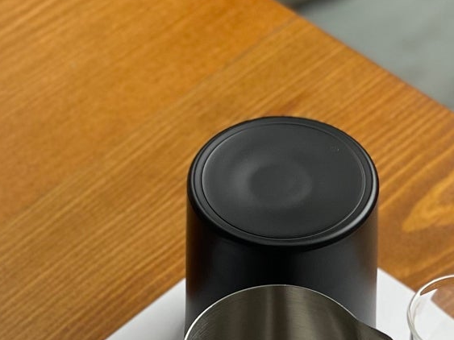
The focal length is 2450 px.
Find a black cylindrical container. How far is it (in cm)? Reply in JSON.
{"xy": [282, 213], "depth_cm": 94.9}
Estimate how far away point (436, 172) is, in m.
1.11
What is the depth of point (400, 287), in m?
1.07
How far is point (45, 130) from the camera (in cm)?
112.4
